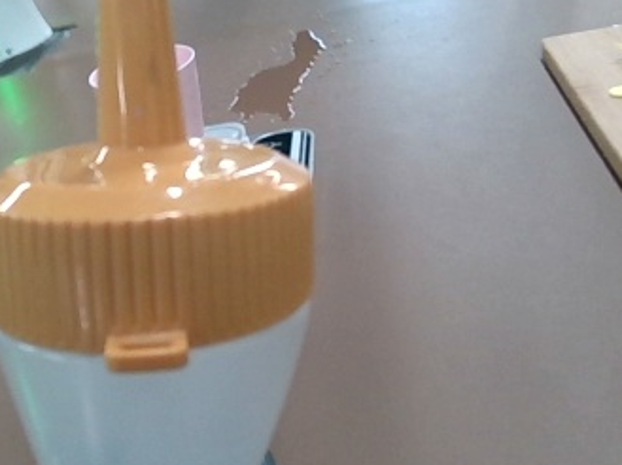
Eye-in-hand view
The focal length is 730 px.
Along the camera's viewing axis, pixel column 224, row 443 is 10.5 centimetres out.
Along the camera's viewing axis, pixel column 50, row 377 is 9.5 centimetres out.
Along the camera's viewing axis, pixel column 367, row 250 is 48.3 centimetres out.
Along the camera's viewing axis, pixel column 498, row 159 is 54.8 centimetres out.
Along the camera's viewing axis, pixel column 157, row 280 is 9.0 centimetres out.
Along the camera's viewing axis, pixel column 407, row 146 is 59.0 centimetres out.
